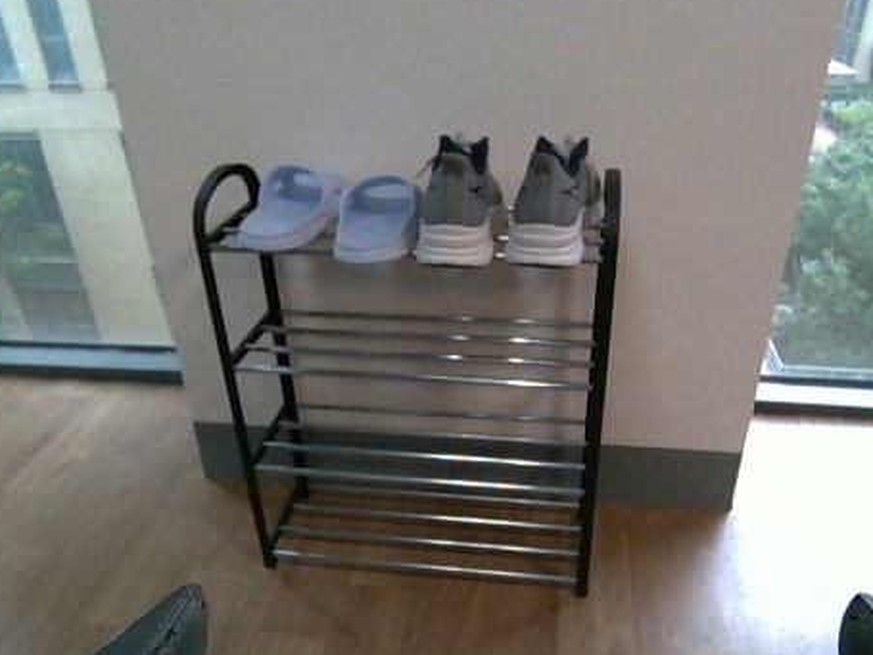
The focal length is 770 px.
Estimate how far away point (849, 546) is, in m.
1.266
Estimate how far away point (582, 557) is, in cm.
115.4
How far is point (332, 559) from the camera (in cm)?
120.7
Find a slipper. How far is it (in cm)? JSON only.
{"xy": [378, 212], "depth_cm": 91.6}
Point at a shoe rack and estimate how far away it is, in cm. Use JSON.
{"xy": [472, 488], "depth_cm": 130.2}
